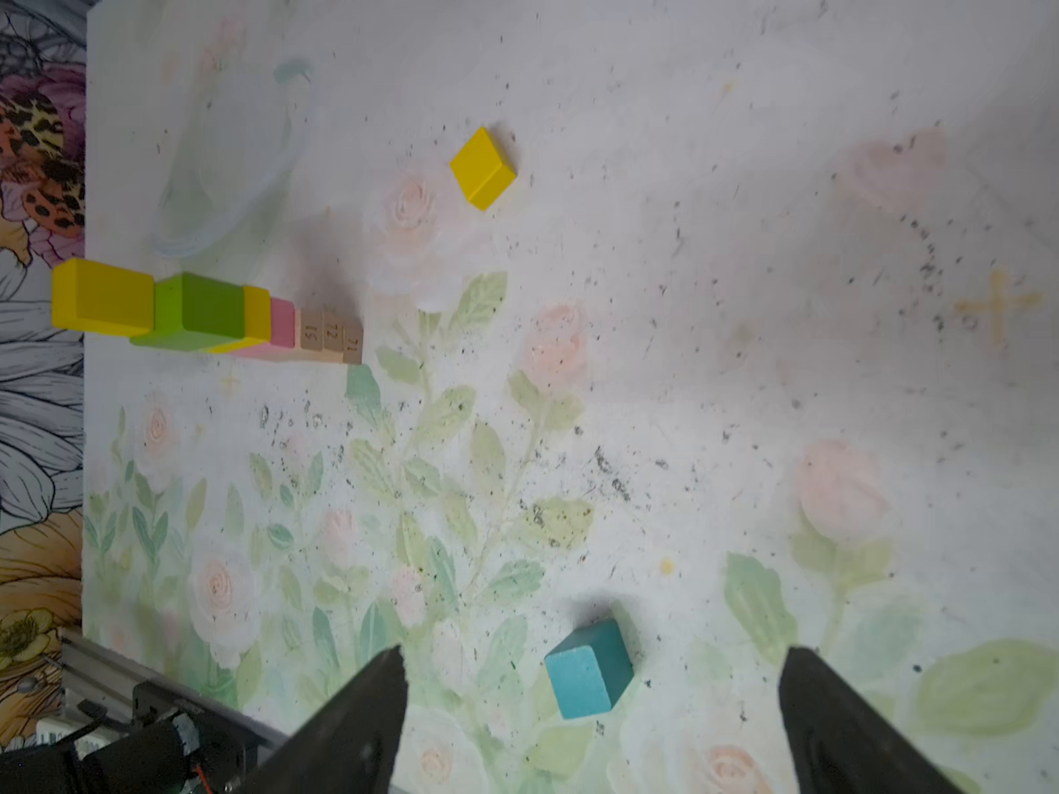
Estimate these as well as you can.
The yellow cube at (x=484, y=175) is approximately 3.4 cm in width.
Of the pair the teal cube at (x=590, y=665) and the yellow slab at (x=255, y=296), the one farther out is the yellow slab.
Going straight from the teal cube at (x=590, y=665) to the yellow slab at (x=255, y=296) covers 27.5 cm.
